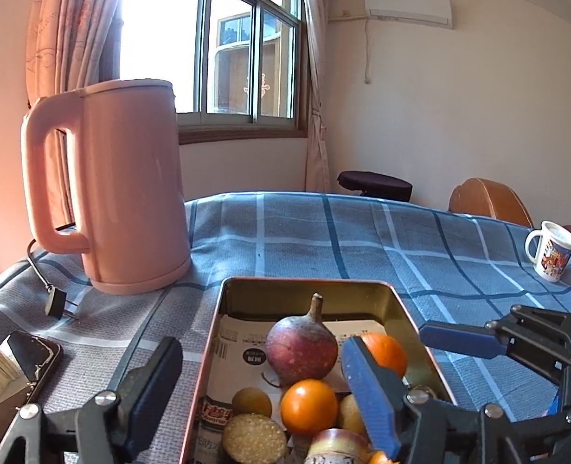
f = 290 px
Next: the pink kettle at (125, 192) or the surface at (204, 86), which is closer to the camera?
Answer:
the pink kettle at (125, 192)
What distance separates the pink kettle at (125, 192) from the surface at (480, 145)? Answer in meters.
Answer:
2.673 meters
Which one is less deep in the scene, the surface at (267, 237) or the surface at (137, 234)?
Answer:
the surface at (137, 234)
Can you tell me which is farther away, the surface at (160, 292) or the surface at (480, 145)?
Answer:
the surface at (480, 145)
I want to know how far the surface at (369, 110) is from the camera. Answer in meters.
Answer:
2.369 meters
